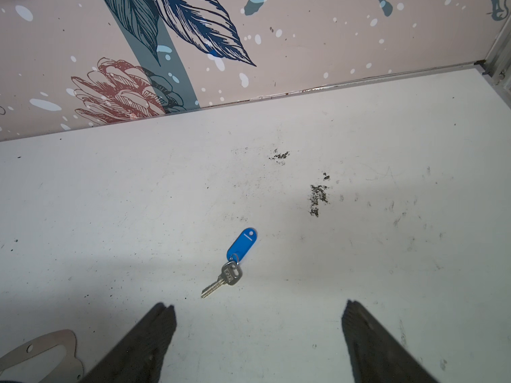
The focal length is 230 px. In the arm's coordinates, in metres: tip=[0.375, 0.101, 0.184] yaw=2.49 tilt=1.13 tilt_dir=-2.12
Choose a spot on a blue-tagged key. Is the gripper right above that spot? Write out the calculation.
Blue-tagged key: pixel (232, 261)
Spot straight below the gripper: (293, 346)
Gap right in the picture ≈ -0.066 m
Gap up in the picture ≈ 0.084 m
Picture right, in the arm's axes = (cos(yaw), sin(yaw)) = (cos(2.49), sin(2.49)) = (-0.795, 0.606)
Picture up, in the arm's axes = (-sin(yaw), cos(yaw)) = (-0.606, -0.795)
Move = gap right · picture right + gap up · picture up = -0.066 · (-0.795, 0.606) + 0.084 · (-0.606, -0.795) = (0.002, -0.107) m
Target = tip + move = (0.375, 0.101) + (0.002, -0.107) = (0.377, -0.006) m
Distance to move = √(0.002² + (-0.107)²) = 0.107 m
Lined up (within 0.02 m)? 0.107 ≥ 0.02, so no
